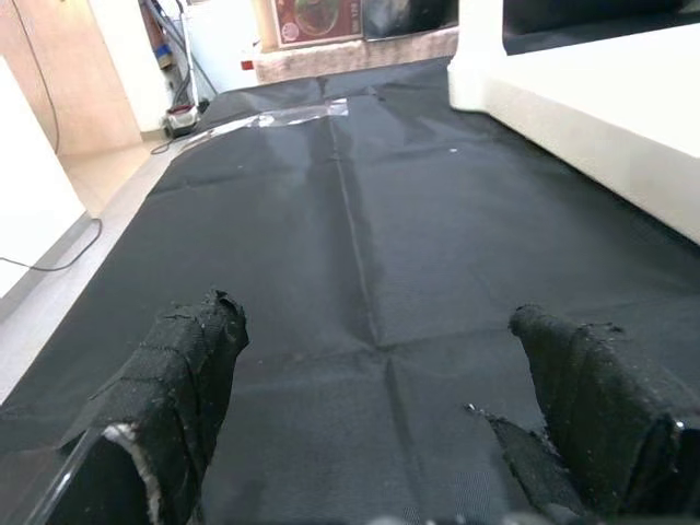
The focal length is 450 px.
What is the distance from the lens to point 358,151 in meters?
0.329

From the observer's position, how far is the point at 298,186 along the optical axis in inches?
11.47

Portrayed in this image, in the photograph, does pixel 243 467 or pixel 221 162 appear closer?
pixel 243 467

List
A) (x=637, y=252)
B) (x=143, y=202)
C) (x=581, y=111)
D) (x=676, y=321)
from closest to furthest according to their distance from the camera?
(x=676, y=321)
(x=637, y=252)
(x=581, y=111)
(x=143, y=202)

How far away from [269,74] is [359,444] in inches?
35.97

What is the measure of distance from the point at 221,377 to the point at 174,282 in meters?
0.142

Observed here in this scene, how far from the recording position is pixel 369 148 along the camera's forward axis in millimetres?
333

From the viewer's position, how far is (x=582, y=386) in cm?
7.8

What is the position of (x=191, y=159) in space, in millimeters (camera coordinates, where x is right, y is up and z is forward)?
(-135, 84, 366)

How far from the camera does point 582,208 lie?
0.735ft

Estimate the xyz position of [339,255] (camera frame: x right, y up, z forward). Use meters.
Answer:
(-0.008, 0.003, 0.215)

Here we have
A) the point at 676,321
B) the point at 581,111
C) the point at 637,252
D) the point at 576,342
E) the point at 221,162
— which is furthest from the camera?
the point at 221,162

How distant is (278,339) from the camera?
0.171 metres

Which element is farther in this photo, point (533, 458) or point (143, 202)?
point (143, 202)

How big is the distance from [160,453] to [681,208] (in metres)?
0.222

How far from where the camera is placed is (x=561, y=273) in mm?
184

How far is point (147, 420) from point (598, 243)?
19.6 cm

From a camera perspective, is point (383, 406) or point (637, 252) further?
point (637, 252)

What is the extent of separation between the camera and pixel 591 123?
0.246m

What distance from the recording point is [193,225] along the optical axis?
26.4 cm

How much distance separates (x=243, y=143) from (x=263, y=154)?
0.040m

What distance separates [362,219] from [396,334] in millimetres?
93

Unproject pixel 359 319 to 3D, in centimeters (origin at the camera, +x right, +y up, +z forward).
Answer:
(0.1, -2.3, 17.4)
